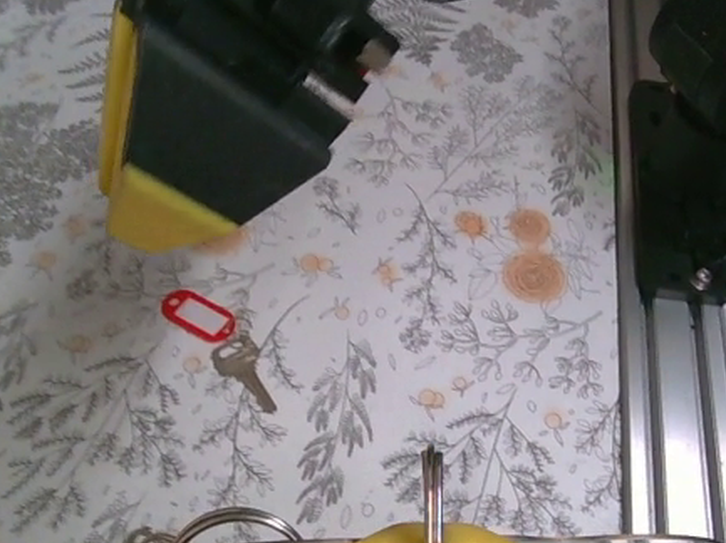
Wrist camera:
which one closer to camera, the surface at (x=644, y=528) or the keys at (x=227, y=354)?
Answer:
surface at (x=644, y=528)
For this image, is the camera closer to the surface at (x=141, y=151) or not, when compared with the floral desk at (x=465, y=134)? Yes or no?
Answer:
yes
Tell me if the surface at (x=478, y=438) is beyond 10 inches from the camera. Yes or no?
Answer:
yes
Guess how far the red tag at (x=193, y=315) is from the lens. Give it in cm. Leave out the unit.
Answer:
39.0
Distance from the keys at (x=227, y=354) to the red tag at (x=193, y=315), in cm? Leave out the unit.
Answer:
3.4
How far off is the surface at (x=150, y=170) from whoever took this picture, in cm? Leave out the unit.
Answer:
18.3
